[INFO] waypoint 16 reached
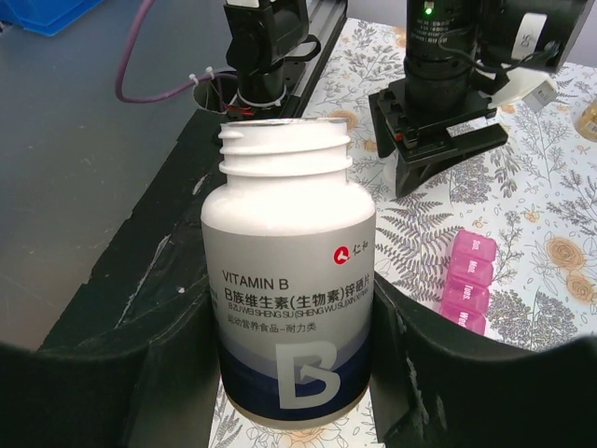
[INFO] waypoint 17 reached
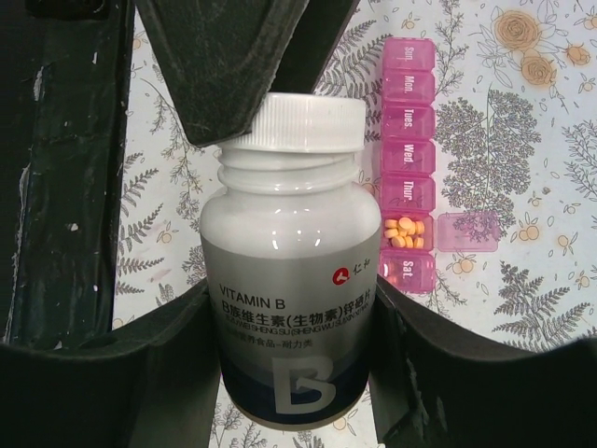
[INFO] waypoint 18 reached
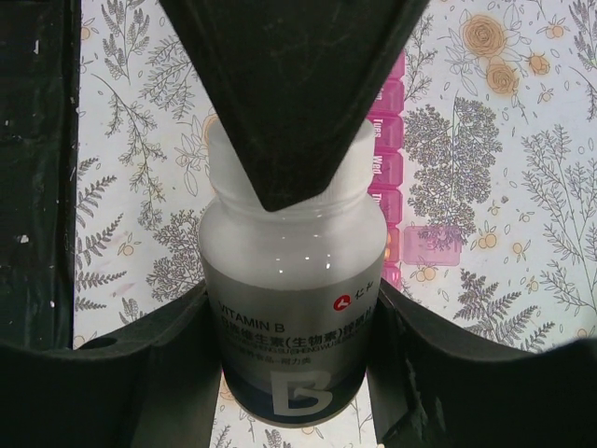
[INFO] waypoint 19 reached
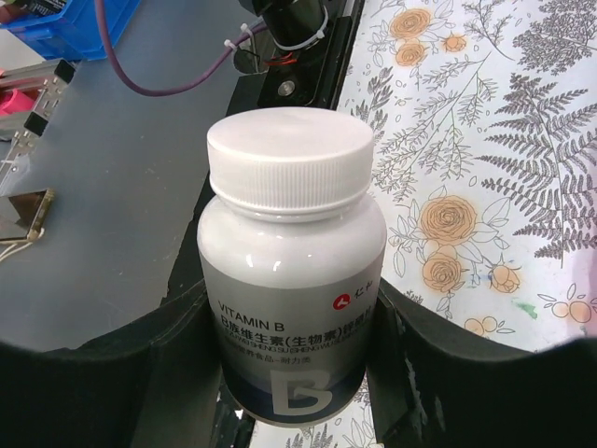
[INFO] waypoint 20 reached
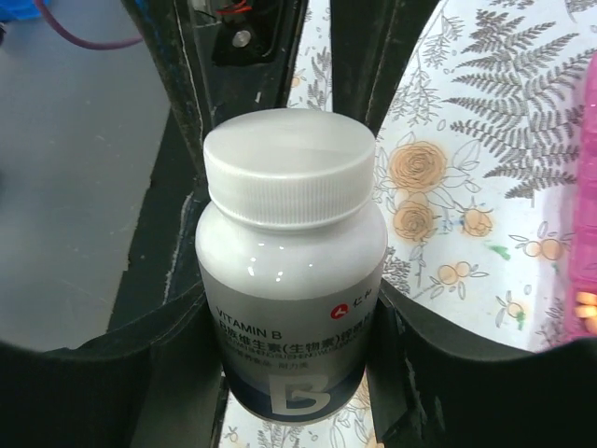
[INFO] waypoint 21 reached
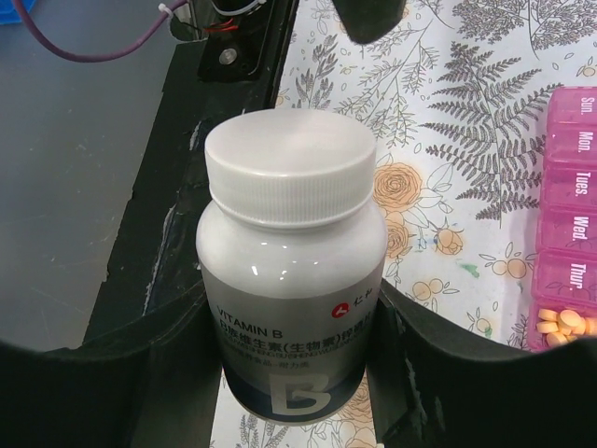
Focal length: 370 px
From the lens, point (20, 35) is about 20.5 inches away.
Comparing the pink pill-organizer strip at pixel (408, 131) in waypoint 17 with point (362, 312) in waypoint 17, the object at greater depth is the pink pill-organizer strip at pixel (408, 131) in waypoint 17.
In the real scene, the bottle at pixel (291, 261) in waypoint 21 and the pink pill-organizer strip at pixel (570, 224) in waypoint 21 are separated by 8.2 inches, point to point.
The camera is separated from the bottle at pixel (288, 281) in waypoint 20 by 3.2 inches.
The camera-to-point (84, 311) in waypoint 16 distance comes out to 13.5 inches.
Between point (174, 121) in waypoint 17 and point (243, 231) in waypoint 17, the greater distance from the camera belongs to point (174, 121) in waypoint 17.
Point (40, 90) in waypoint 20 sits 18.8 inches from the camera.
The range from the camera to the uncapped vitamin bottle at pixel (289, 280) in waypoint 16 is 3.5 inches.
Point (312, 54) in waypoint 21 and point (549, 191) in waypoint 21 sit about 9.1 inches from each other.
